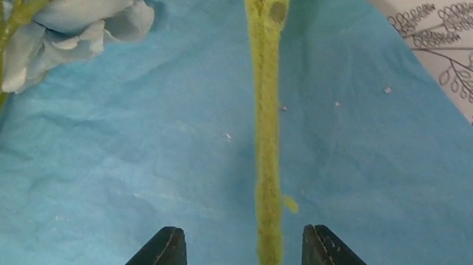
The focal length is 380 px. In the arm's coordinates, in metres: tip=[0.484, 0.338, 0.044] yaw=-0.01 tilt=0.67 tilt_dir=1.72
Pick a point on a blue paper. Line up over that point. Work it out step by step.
Blue paper: pixel (120, 156)
Going straight down, the gripper lands at: (255, 239)
Offset right in the picture ~ -0.047 m
Offset up in the picture ~ 0.026 m
Picture right, in the arm's axes = (cos(yaw), sin(yaw)) = (cos(-0.01), sin(-0.01)) = (1.000, -0.010)
Picture up, in the arm's axes = (-sin(yaw), cos(yaw)) = (0.010, 1.000)
Move = offset right * picture right + offset up * picture up = -0.047 * (1.000, -0.010) + 0.026 * (0.010, 1.000) = (-0.047, 0.026) m
Goal = tip + move = (0.484, 0.338) + (-0.047, 0.026) = (0.437, 0.364) m
Length of the move = sqrt((-0.047)**2 + 0.026**2) = 0.054 m
Lined up already (within 0.02 m)? 0.054 >= 0.02, so no
